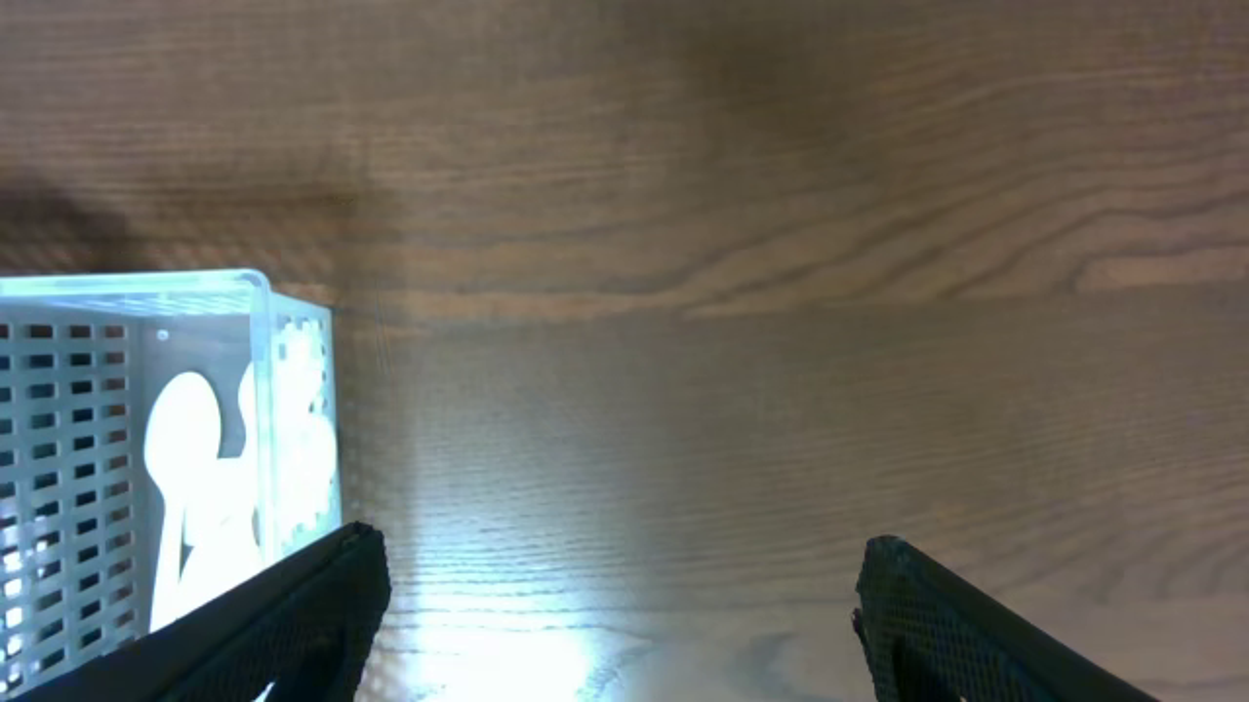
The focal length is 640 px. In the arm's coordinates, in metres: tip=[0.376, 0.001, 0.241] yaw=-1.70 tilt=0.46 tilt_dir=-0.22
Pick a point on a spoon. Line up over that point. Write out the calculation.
Spoon: at (184, 422)
Going straight down, the gripper lands at: (601, 425)
Offset right in the image ≈ -0.222 m
Offset up in the image ≈ 0.001 m
Image right, in the arm's axes = (cos(yaw), sin(yaw)) = (cos(-1.70), sin(-1.70)) = (-0.129, -0.992)
Image up, in the arm's axes = (-sin(yaw), cos(yaw)) = (0.992, -0.129)
Move = offset right × image right + offset up × image up = -0.222 × (-0.129, -0.992) + 0.001 × (0.992, -0.129) = (0.030, 0.220) m
New position = tip + move = (0.376, 0.001) + (0.030, 0.220) = (0.406, 0.221) m
Distance to move = √(0.030² + 0.220²) = 0.222 m
Lined up before moving (within 0.02 m)? 0.222 ≥ 0.02, so no
